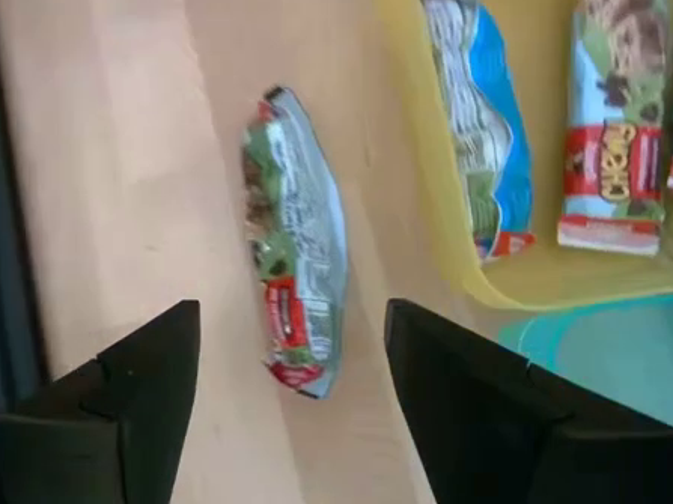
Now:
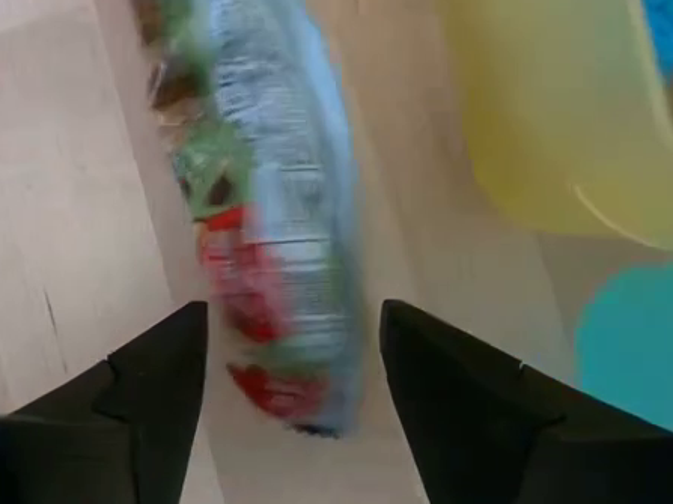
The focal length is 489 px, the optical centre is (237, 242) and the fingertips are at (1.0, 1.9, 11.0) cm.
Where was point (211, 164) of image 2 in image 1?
[274, 252]
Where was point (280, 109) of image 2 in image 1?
[313, 229]
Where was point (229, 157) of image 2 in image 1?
[286, 250]
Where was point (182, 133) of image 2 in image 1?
[259, 233]
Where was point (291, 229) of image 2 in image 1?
[311, 293]
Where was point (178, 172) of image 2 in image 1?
[254, 253]
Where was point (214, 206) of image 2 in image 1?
[273, 275]
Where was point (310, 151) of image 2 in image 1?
[325, 253]
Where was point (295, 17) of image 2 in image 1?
[328, 182]
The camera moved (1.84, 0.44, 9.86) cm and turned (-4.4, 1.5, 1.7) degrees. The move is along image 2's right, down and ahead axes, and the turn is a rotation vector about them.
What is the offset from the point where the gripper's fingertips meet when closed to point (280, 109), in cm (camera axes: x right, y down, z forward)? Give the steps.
Same point in image 1: (313, 229)
Lens distortion: small
With the camera's turn undone = (313, 229) rotated by (4.4, -1.5, -1.7) degrees = (299, 189)
Disparity in y = 189 - 109 = 80 px
Pixels from centre = 189 - 242 = -53 px
Depth = (focal length * move down - pixels from centre * move ahead) / disparity = (489 * 0.44 - (-53) * 9.86) / 80 = (215.16 - (-522.58)) / 80 = 737.74 / 80 = 9.2 cm
Right of the camera = (x - centre x) * depth / focal length = (280 - 237) * 9.2 / 489 = 0.8 cm
Down from the camera = (y - centre y) * depth / focal length = (109 - 242) * 9.2 / 489 = -2.5 cm
From the fingertips = (right, down, depth) - fingertips = (0.8, -2.5, 9.2) - (1.0, 1.9, 11.0) = (-0.2, -4.4, -1.8) cm
Between the fingers? no
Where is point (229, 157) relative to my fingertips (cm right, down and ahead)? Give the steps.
Same point in image 1: (286, 250)
Lens distortion: small
With the camera's turn undone = (286, 250) rotated by (4.4, -1.5, -1.7) degrees = (273, 211)
Disparity in y = 211 - 157 = 54 px
Pixels from centre = 211 - 242 = -31 px
Depth = (focal length * move down - pixels from centre * move ahead) / disparity = (489 * 0.44 - (-31) * 9.86) / 54 = (215.16 - (-305.66)) / 54 = 520.82 / 54 = 9.6 cm
Right of the camera = (x - centre x) * depth / focal length = (229 - 237) * 9.6 / 489 = -0.2 cm
Down from the camera = (y - centre y) * depth / focal length = (157 - 242) * 9.6 / 489 = -1.7 cm
From the fingertips = (right, down, depth) - fingertips = (-0.2, -1.7, 9.6) - (1.0, 1.9, 11.0) = (-1.2, -3.6, -1.4) cm
Between the fingers? no
